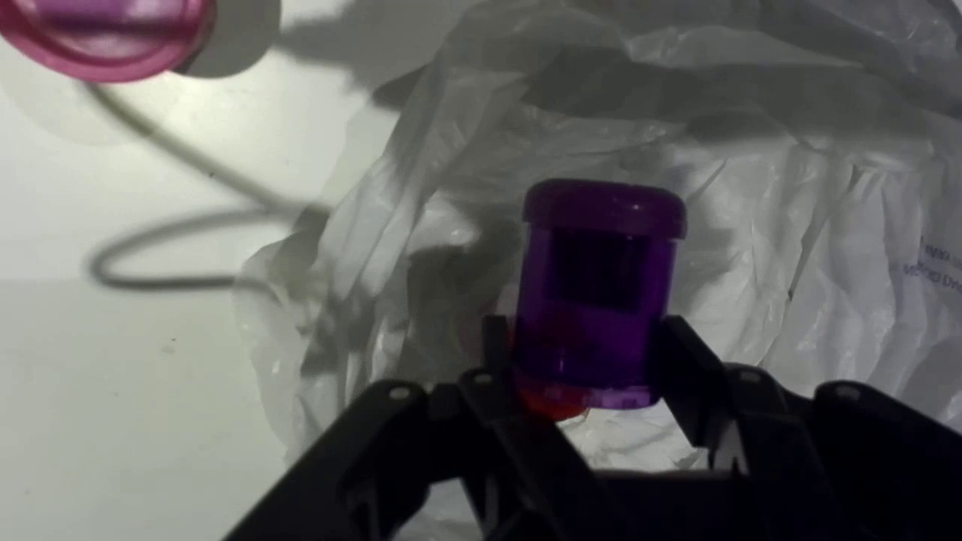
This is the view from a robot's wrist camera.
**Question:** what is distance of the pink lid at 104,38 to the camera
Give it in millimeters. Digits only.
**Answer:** 134

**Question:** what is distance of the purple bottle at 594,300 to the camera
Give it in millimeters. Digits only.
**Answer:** 144

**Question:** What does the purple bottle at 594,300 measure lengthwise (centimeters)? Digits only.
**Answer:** 5.8

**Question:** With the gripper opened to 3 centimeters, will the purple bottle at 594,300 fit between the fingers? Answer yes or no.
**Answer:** no

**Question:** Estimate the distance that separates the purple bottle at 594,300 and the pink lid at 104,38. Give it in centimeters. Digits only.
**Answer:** 13.7

